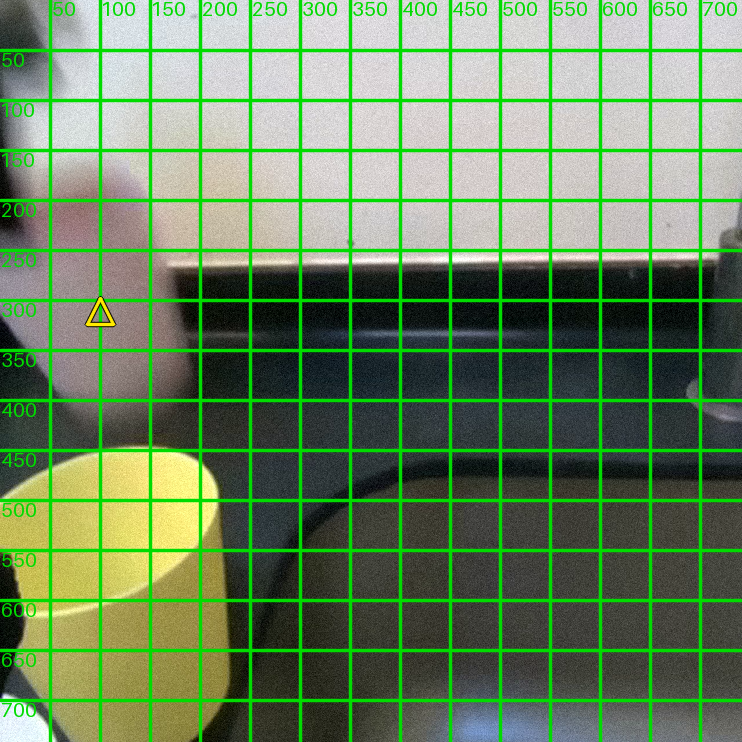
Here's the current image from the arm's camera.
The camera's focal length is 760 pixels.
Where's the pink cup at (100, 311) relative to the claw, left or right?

Left

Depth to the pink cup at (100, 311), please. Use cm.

About 33.2 cm

